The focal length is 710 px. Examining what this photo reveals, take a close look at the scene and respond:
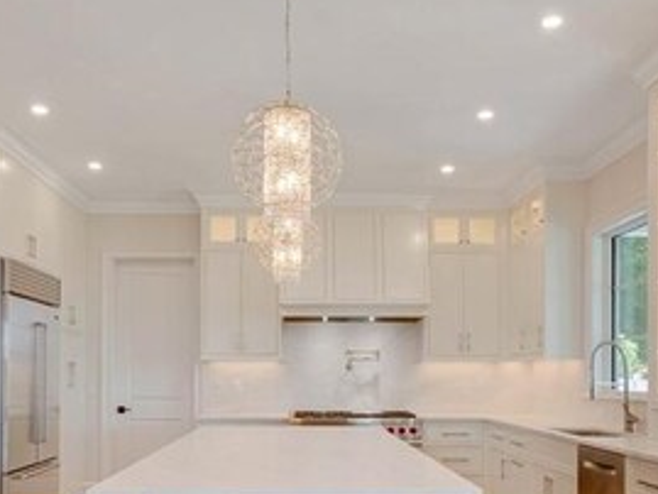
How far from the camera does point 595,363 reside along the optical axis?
5425 mm

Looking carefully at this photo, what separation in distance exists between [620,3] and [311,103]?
1.80m

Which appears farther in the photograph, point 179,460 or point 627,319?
point 627,319

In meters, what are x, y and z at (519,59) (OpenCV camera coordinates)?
(1.00, -0.95, 3.89)

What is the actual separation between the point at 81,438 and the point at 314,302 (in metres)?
2.44

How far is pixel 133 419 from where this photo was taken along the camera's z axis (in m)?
6.48

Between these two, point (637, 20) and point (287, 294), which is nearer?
point (637, 20)

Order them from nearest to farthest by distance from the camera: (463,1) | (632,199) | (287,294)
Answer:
1. (463,1)
2. (632,199)
3. (287,294)

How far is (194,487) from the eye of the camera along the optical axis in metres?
2.10

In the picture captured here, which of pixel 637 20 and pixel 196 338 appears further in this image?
pixel 196 338

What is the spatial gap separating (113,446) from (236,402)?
1.24 meters

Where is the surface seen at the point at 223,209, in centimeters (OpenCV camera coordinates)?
(-94, -30, 637)

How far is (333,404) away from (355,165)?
2.25 m

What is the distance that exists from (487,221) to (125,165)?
3.23 metres

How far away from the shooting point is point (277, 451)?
305 cm

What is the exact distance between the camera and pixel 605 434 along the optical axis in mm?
4828

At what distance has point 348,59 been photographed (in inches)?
151

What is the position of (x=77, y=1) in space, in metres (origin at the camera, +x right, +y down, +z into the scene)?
(-1.12, -1.06, 3.27)

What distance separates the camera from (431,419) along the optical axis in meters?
5.94

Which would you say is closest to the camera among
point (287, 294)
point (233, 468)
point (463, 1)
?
point (233, 468)

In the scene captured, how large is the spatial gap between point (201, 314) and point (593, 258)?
3.32 meters

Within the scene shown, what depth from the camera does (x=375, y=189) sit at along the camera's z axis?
20.7 feet

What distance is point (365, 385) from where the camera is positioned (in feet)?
21.3
